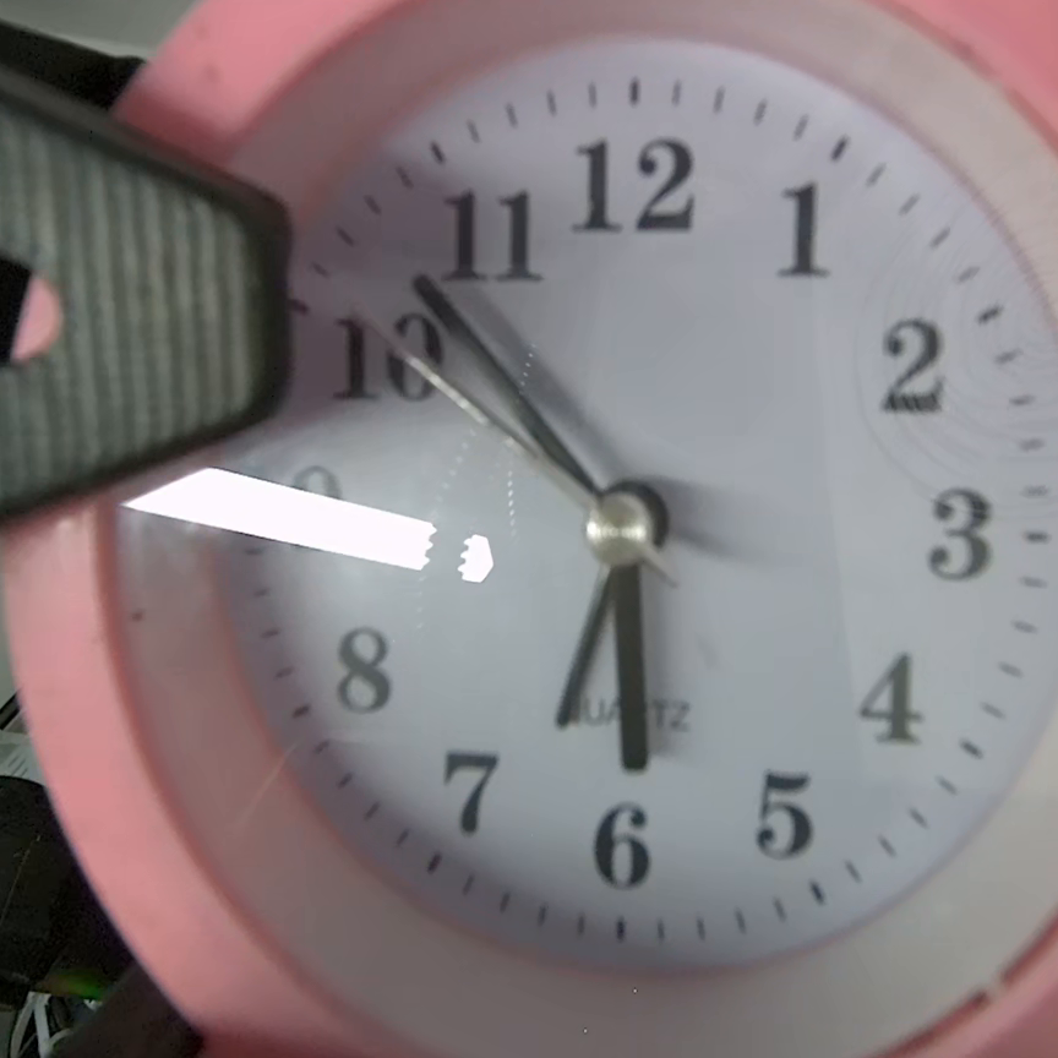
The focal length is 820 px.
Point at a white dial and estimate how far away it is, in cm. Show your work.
Position in the image: (758, 311)
Edges: (376, 866), (933, 156)
Apparent span = √((933 - 376)² + (866 - 156)²) = 902 px
Real span ≈ 7.5 cm
Distance from the camera = focal length × real span / apparent span = 820 × 7.5 / 902 = 6.8 cm
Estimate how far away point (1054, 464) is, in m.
0.07
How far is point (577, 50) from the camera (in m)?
0.07
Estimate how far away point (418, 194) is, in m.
0.07
